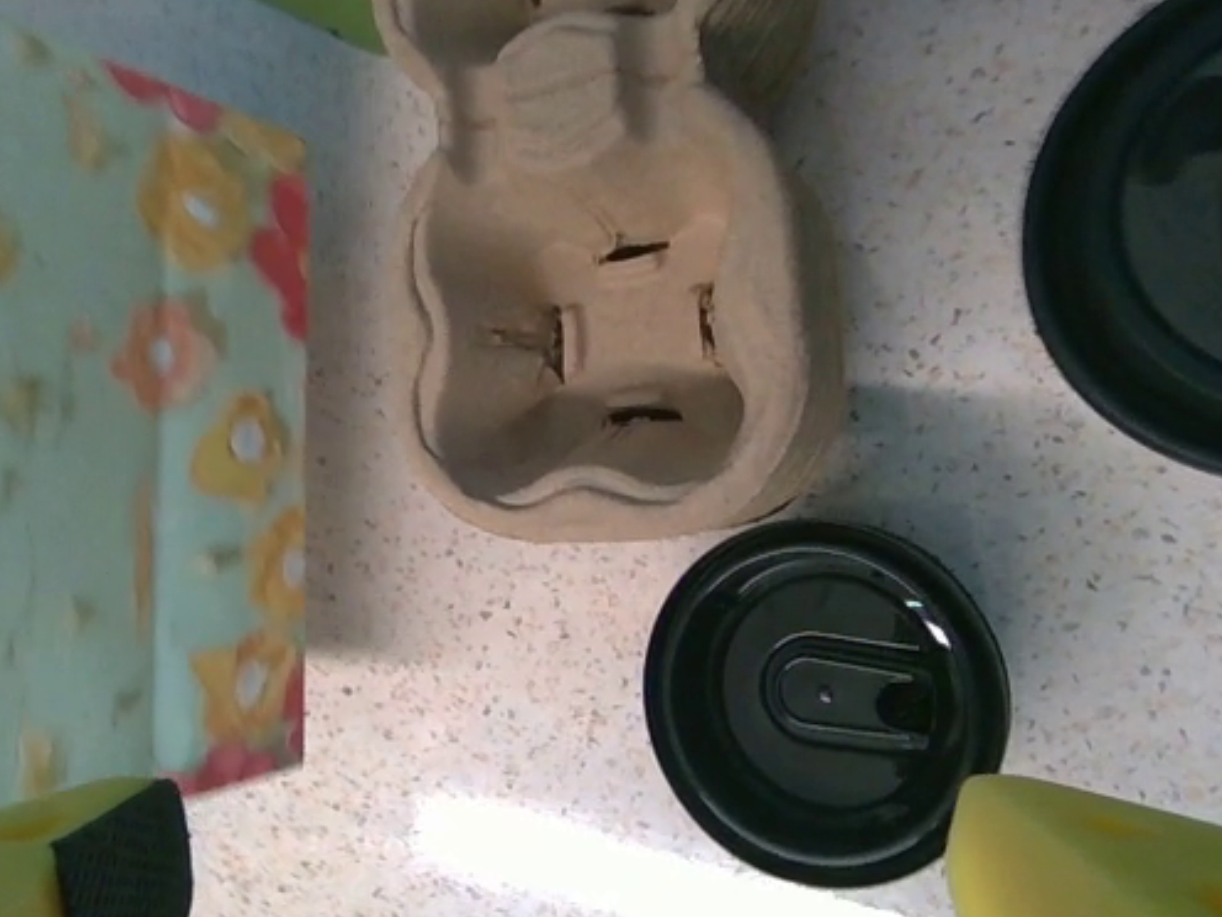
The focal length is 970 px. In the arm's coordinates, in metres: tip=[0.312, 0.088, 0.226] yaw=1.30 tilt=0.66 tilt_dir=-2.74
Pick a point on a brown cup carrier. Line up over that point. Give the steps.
Brown cup carrier: pixel (617, 301)
Where the gripper would land: (848, 623)
Gap right in the picture ~ -0.060 m
Gap up in the picture ~ 0.087 m
Picture right, in the arm's axes = (cos(yaw), sin(yaw)) = (cos(1.30), sin(1.30)) = (0.267, 0.964)
Picture up, in the arm's axes = (-sin(yaw), cos(yaw)) = (-0.964, 0.267)
Move = gap right * picture right + gap up * picture up = -0.060 * (0.267, 0.964) + 0.087 * (-0.964, 0.267) = (-0.100, -0.035) m
Goal = tip + move = (0.312, 0.088) + (-0.100, -0.035) = (0.212, 0.053) m
Distance to move = sqrt((-0.100)**2 + (-0.035)**2) = 0.106 m
Lined up before moving (within 0.02 m)? 0.106 >= 0.02, so no
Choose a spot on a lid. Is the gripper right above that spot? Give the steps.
Lid: pixel (824, 671)
Where the gripper would land: (848, 623)
Gap right in the picture ~ -0.008 m
Gap up in the picture ~ -0.014 m
Picture right, in the arm's axes = (cos(yaw), sin(yaw)) = (cos(1.30), sin(1.30)) = (0.267, 0.964)
Picture up, in the arm's axes = (-sin(yaw), cos(yaw)) = (-0.964, 0.267)
Move = gap right * picture right + gap up * picture up = -0.008 * (0.267, 0.964) + (-0.014) * (-0.964, 0.267) = (0.011, -0.011) m
Goal = tip + move = (0.312, 0.088) + (0.011, -0.011) = (0.323, 0.077) m
Distance to move = sqrt(0.011**2 + (-0.011)**2) = 0.016 m
Lined up (within 0.02 m)? 0.016 < 0.02, so yes
